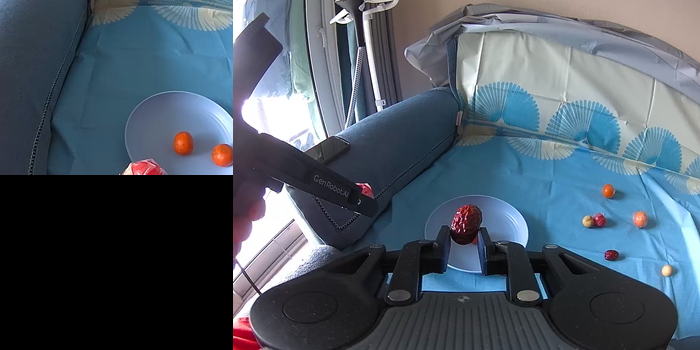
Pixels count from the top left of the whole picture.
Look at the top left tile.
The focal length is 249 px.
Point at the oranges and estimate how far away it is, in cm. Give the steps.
Pixel: (182, 143)
Edges: (183, 131), (183, 155)
Size in the image = 155 - 131 = 24 px
Physical size: about 3.8 cm
Distance from the camera = focal length * physical size / size in the image = 249 * 3.8 / 24 = 39.4 cm
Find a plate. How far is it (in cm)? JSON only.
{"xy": [154, 115], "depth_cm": 43.2}
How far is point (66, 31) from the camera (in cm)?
47.3
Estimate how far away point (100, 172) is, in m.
0.367
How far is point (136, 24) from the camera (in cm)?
61.4
